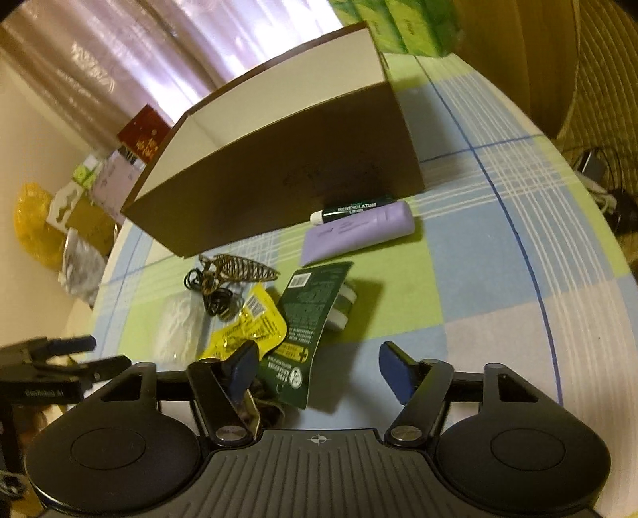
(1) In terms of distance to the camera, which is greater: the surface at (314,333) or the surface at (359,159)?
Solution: the surface at (359,159)
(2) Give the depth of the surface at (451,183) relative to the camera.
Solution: approx. 25.2 centimetres
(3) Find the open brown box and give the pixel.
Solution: (279,171)
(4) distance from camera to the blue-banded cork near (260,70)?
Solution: not in view
